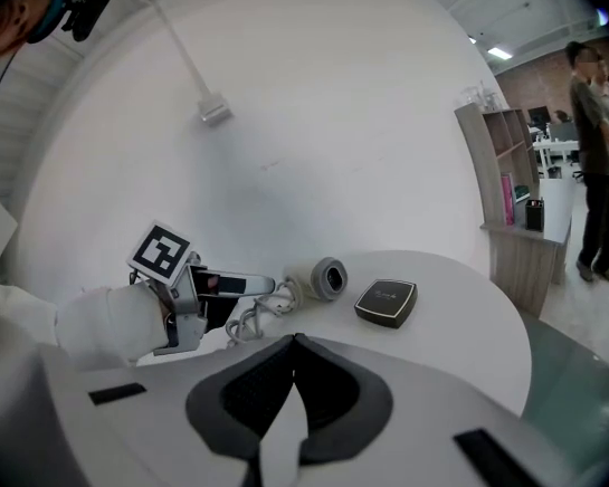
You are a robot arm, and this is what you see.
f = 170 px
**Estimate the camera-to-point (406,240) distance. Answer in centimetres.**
61.2 centimeters.

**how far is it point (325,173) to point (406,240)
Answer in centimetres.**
40.0 centimeters.

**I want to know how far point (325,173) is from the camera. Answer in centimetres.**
52.9 centimeters.

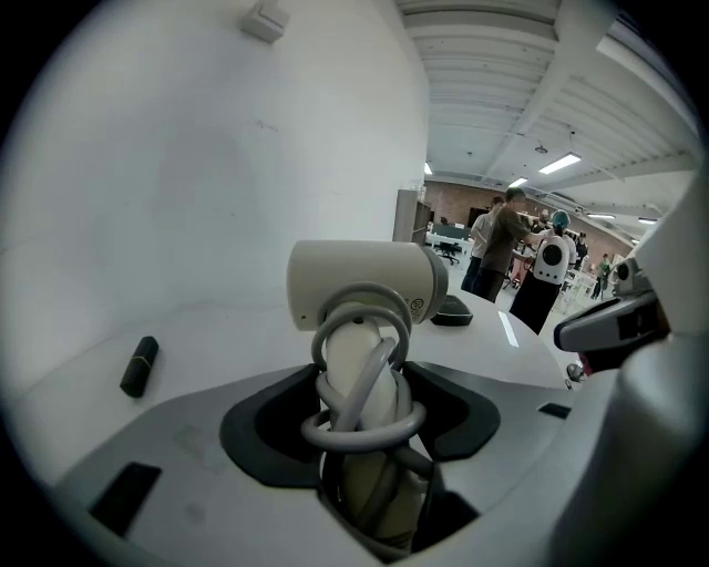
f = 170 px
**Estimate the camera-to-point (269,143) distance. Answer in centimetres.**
26.5 centimeters.

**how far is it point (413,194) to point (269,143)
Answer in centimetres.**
94.4 centimeters.

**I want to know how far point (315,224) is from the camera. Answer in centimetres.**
46.2 centimeters.

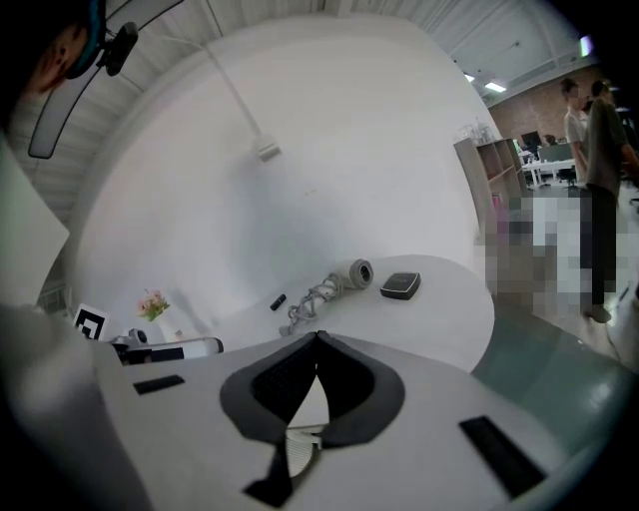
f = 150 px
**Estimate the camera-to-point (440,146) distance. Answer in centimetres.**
58.4 centimeters.

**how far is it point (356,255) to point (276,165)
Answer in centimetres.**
51.8 centimeters.

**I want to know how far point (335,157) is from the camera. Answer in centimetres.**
56.8 centimeters.

